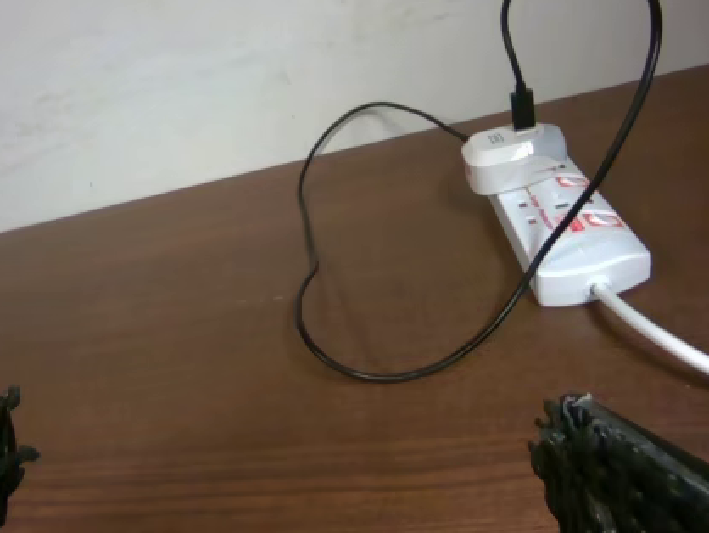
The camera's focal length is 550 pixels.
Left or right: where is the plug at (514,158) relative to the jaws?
That's right.
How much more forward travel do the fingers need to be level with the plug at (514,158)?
0.299 m along the approach axis.
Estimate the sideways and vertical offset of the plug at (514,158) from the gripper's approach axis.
You'd move 0.161 m right and 0.046 m down.
